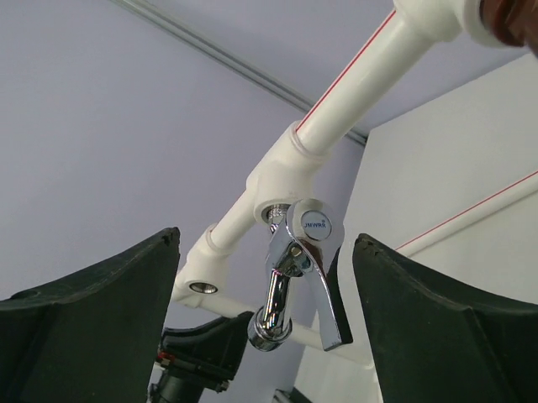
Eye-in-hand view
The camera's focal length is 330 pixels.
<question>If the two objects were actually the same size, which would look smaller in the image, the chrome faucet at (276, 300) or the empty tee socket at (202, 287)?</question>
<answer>The empty tee socket</answer>
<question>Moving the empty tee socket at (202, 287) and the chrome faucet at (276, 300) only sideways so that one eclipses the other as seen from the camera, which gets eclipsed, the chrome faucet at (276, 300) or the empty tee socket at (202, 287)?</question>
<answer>The empty tee socket</answer>
